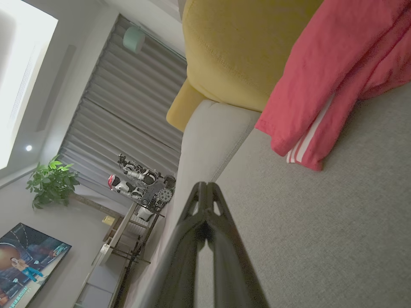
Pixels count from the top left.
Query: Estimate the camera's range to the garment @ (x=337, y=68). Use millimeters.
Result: The camera is 212 millimeters from the garment @ (x=337, y=68).
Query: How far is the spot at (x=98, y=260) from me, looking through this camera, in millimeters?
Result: Somewhere near 2410 millimeters.
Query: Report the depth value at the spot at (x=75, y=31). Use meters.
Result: It's 3.028 meters away.
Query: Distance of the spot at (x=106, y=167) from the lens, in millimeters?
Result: The depth is 3952 millimeters.
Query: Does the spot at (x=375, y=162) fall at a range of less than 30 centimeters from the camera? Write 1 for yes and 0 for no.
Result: 1
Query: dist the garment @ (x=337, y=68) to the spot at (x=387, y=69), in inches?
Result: That's roughly 1.6 inches.
